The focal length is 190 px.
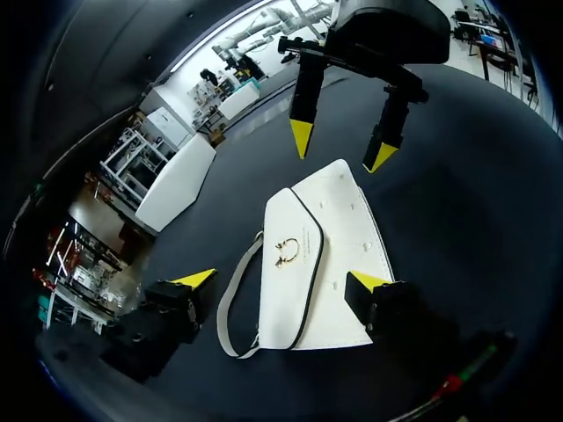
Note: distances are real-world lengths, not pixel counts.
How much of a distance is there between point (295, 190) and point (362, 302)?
0.185 metres

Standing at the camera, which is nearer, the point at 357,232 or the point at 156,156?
the point at 357,232

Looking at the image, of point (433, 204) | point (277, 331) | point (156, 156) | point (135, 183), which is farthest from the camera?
point (156, 156)

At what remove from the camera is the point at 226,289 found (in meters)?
0.289

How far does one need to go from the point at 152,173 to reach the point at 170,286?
13.393 ft

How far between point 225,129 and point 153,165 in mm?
3012

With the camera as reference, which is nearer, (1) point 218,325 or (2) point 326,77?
(1) point 218,325

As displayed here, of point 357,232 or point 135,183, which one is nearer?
point 357,232

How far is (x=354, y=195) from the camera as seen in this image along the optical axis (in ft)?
0.599

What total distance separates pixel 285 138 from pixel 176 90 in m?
4.989

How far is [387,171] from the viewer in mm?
243

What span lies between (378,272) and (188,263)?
16.77 inches

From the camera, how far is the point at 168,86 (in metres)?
3.369

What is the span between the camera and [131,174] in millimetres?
2639

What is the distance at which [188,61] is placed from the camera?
3.043m

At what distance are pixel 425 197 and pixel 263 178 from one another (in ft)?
1.117

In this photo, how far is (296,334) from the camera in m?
0.136

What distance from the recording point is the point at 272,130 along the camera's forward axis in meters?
0.607

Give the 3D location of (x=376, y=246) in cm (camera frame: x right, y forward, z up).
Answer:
(7.9, 13.8, -3.1)

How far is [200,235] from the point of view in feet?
1.494

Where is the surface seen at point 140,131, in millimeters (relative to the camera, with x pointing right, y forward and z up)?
(-3087, 2945, 1716)

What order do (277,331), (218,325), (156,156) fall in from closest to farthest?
(277,331) → (218,325) → (156,156)

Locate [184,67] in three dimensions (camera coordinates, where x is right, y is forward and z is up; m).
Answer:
(-2.399, 3.121, 3.531)
